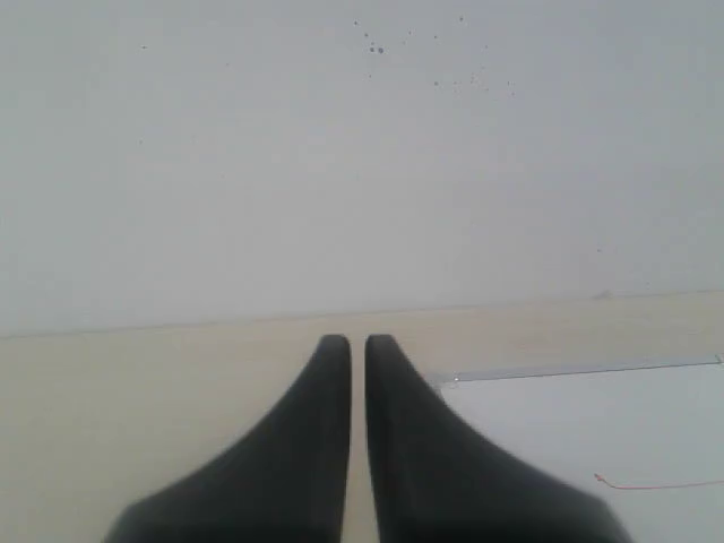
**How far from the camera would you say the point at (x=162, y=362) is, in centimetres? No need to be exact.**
Approx. 61 centimetres

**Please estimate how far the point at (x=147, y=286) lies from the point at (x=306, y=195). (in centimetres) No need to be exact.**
Approx. 23 centimetres

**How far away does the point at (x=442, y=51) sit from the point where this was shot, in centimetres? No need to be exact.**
Approx. 59 centimetres

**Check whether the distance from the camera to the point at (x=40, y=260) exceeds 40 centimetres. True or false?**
True

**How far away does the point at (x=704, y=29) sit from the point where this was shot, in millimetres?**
Approx. 596 millimetres

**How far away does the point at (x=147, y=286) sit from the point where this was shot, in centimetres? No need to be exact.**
Approx. 69 centimetres

